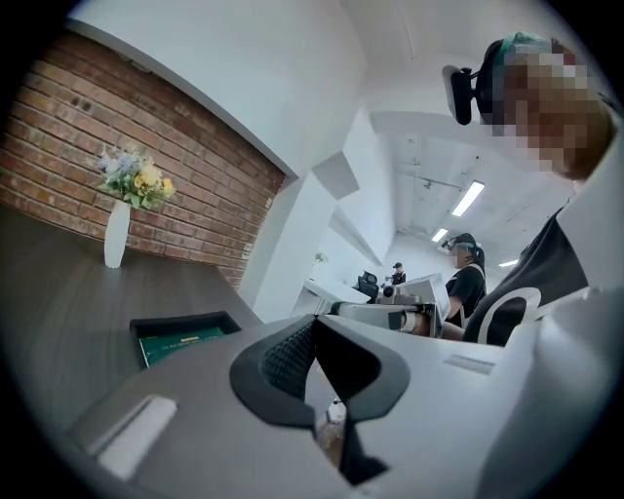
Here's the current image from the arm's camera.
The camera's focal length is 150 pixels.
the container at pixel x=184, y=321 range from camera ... 0.21 meters.
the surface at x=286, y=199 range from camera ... 0.84 meters.
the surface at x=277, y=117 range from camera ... 0.56 meters.
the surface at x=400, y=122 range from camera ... 0.76 meters.
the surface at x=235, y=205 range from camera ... 0.71 meters.
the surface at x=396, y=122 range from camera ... 0.78 meters.
